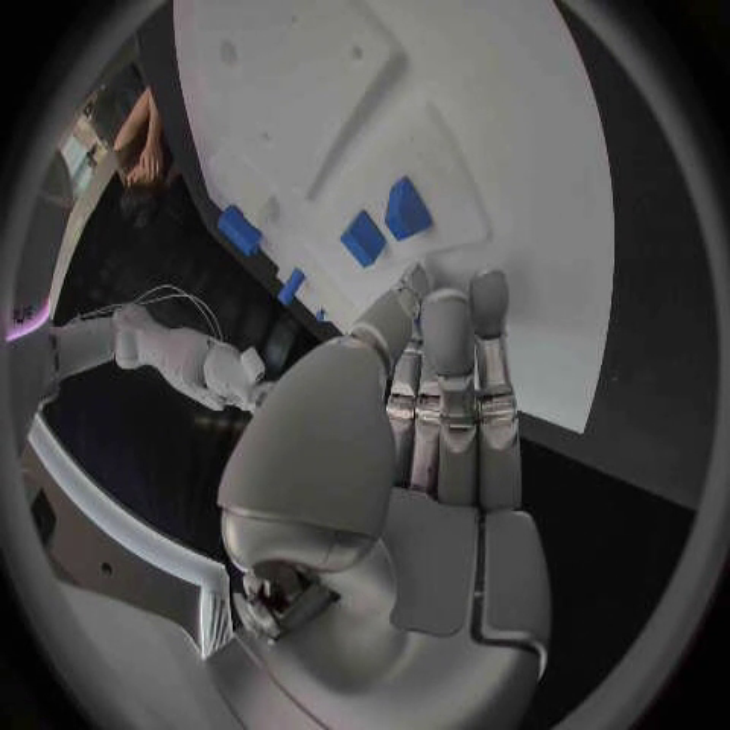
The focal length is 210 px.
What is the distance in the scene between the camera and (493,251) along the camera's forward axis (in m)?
0.084

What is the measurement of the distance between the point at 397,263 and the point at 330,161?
66mm

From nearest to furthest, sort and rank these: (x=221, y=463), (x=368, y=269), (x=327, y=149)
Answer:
1. (x=327, y=149)
2. (x=368, y=269)
3. (x=221, y=463)

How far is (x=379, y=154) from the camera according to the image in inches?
2.98

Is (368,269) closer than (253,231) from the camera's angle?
Yes

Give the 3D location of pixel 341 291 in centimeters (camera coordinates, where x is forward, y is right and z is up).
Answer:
(23.2, -3.1, 6.9)

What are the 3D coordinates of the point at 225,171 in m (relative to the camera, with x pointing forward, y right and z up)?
(0.156, -0.154, 0.169)

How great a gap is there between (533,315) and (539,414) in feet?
0.379

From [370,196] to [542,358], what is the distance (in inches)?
5.27

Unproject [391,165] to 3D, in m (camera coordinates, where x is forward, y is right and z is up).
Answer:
(0.077, 0.010, 0.072)

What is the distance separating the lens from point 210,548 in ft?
4.308

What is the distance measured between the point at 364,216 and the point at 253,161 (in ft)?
0.384

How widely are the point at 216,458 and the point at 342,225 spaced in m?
1.600

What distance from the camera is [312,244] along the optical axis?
184 millimetres

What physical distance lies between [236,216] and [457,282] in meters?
0.273

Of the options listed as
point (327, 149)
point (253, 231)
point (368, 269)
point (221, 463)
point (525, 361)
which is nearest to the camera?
point (327, 149)

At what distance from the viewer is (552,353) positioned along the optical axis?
0.100 m

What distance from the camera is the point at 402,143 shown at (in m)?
0.066

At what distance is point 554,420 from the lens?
14.8 cm

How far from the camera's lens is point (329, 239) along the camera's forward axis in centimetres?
15.9

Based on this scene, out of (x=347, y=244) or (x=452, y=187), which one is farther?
(x=347, y=244)

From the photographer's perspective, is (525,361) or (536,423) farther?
(536,423)

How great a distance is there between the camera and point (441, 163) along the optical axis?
0.064 m
